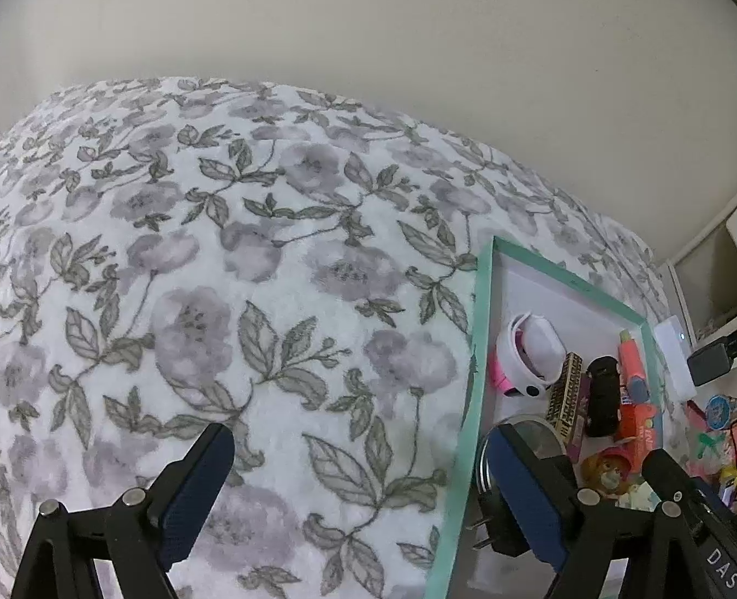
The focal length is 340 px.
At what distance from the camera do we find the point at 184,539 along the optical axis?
59 mm

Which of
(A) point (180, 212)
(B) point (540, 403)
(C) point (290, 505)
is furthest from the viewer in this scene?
(A) point (180, 212)

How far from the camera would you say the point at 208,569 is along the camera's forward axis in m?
0.129

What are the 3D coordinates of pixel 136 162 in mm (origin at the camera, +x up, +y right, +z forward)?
(158, -250, 282)

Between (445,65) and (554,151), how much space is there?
20.2 cm

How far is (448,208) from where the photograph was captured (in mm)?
330

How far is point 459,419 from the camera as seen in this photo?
8.51 inches

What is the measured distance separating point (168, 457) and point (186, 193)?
0.754ft

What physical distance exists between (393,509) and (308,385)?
0.096 metres

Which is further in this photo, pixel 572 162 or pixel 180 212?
pixel 572 162

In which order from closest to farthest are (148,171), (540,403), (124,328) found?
1. (124,328)
2. (540,403)
3. (148,171)

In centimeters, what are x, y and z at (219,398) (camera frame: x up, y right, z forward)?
(-6.0, -9.2, 18.7)

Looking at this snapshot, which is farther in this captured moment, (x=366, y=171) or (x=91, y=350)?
(x=366, y=171)

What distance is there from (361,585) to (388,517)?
1.88 inches

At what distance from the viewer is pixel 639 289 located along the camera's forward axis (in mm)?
370

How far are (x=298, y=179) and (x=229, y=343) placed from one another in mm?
175

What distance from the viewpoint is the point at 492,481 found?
0.525ft

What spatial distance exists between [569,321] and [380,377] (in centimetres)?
20.4

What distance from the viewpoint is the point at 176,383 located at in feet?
0.606

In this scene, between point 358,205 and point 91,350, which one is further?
point 358,205

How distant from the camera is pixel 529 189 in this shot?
1.312 feet

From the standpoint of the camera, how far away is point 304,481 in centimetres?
17.3

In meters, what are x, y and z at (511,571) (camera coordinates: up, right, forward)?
(-0.183, 0.102, 0.159)
